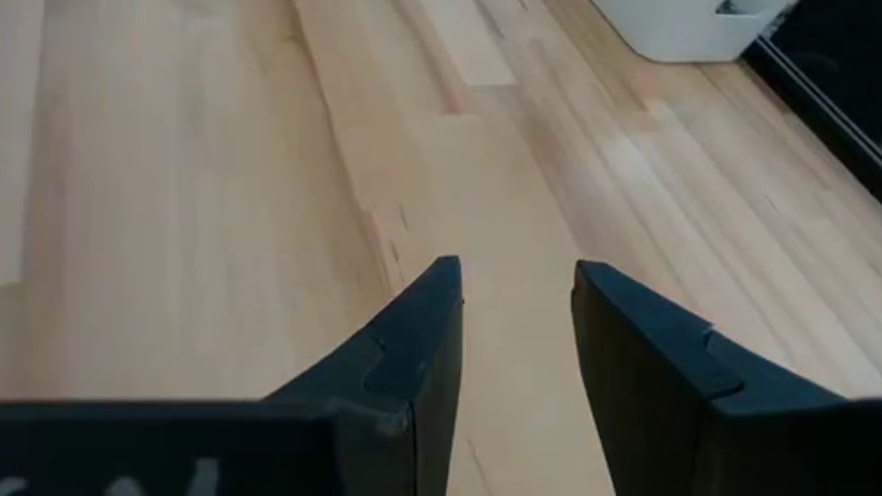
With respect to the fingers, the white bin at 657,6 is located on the right.
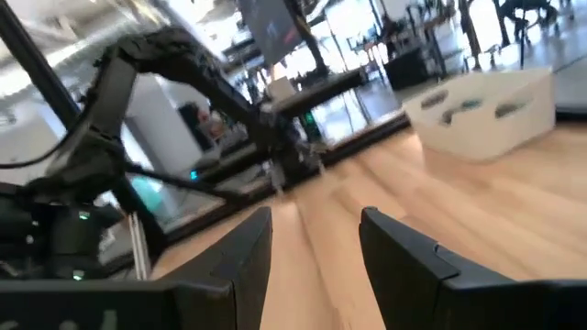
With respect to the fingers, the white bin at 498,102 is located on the right.
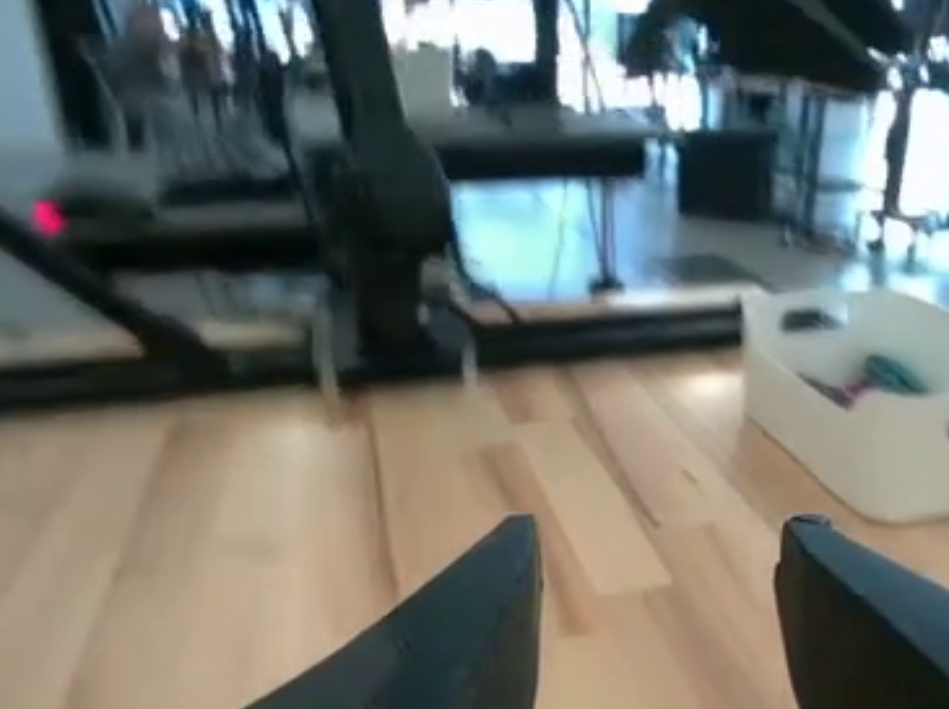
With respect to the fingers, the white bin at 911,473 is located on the right.
